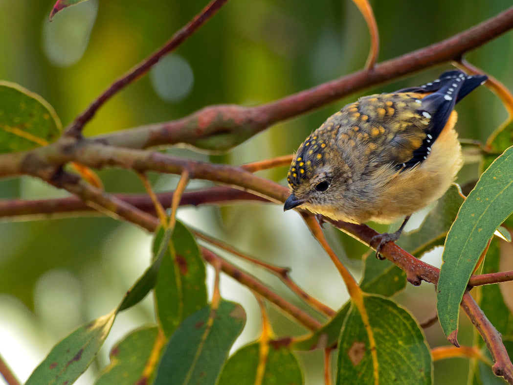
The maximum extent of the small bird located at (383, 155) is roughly 3.7 in.
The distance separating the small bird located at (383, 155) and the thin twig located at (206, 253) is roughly 3.2 in.
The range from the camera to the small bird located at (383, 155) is 13.1 in.
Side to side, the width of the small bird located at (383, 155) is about 2.0 in.
